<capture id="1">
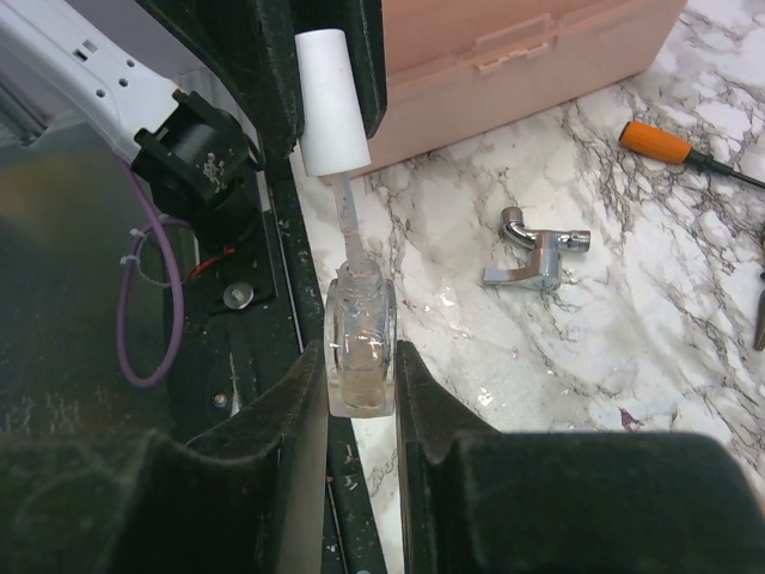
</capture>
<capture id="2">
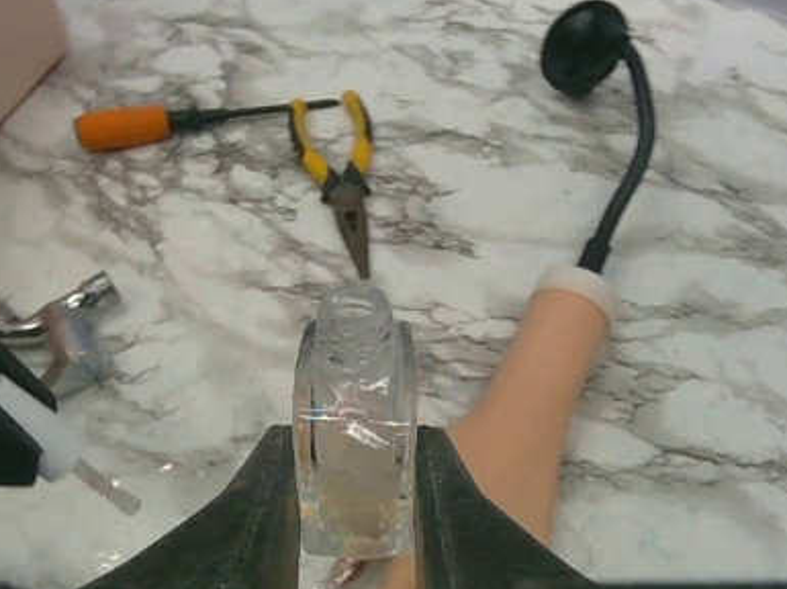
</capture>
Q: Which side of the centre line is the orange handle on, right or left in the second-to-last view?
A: right
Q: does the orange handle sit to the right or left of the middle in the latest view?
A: left
